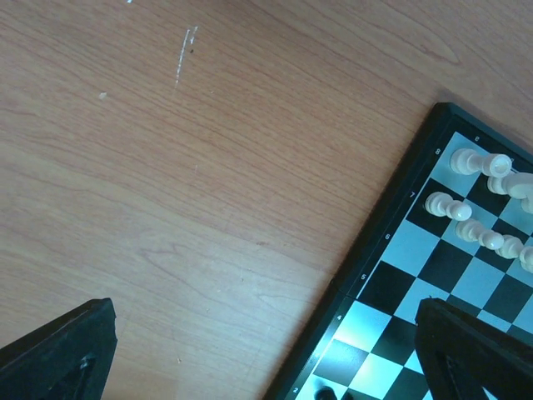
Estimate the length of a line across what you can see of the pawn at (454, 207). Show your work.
Physical size ≈ 2.8 cm
Edges: (425, 200), (471, 212)
Apparent size = √((471 − 425)² + (212 − 200)²) = 48 px
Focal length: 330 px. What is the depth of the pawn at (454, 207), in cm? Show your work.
Depth = focal length × physical size / apparent size = 330 × 2.8 / 48 = 19.2 cm
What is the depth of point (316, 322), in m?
0.232
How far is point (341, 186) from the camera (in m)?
0.222
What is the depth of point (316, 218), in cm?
22.5
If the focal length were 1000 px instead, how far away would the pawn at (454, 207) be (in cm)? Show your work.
Depth = focal length × physical size / apparent size = 1000 × 2.8 / 48 = 58.3 cm
